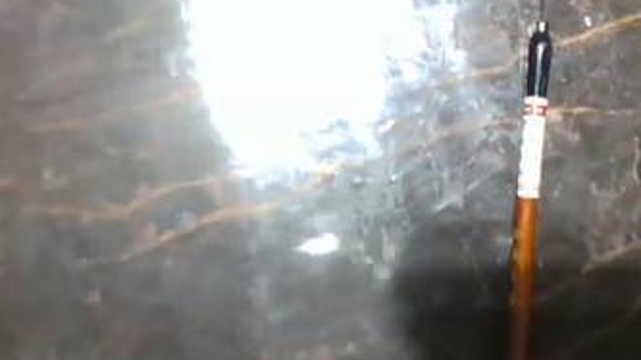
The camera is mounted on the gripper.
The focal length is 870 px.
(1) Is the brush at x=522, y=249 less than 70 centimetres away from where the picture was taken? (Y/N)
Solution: Y
